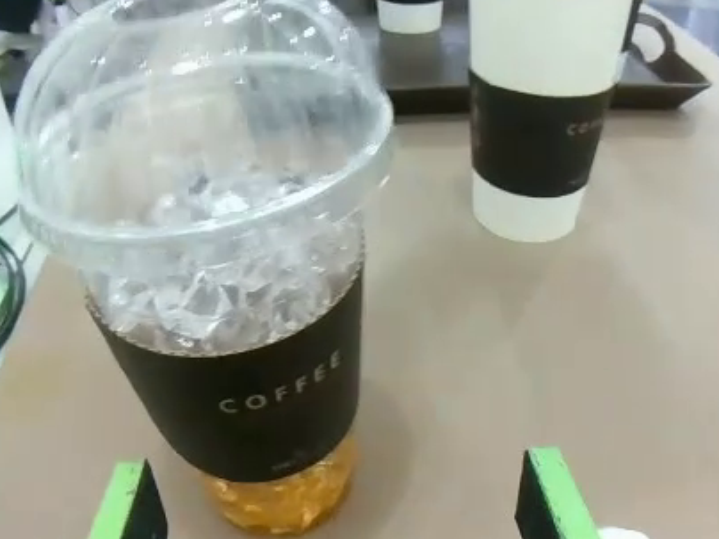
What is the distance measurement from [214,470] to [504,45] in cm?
21.9

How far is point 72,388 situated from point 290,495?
0.137m

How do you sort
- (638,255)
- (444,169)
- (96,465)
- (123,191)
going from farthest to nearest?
(444,169) → (638,255) → (96,465) → (123,191)

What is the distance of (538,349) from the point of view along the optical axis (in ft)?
0.928

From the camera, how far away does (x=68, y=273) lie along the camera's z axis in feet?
1.121

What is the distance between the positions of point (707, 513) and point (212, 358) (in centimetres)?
19.3

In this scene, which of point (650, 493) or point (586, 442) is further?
point (586, 442)

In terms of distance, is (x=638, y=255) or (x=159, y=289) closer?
(x=159, y=289)

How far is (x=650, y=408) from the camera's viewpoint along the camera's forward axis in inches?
9.92

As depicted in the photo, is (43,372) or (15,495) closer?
(15,495)

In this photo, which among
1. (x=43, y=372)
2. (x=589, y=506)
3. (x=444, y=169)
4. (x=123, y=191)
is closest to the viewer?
(x=123, y=191)

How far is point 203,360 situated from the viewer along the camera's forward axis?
142 mm

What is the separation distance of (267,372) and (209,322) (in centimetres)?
2.2

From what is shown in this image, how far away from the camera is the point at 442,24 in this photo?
63.2cm

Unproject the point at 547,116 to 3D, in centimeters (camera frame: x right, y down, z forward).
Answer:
(8.8, -7.3, 29.0)

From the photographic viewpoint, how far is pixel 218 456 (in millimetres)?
173

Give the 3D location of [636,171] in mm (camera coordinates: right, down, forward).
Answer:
(187, -67, 405)

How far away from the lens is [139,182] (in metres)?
0.120

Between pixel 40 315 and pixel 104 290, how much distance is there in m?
0.213

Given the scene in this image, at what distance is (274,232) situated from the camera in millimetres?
122

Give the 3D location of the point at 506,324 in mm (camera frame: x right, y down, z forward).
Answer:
(69, 26, 297)

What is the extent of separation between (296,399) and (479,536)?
0.327 ft

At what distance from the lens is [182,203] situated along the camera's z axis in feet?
0.395
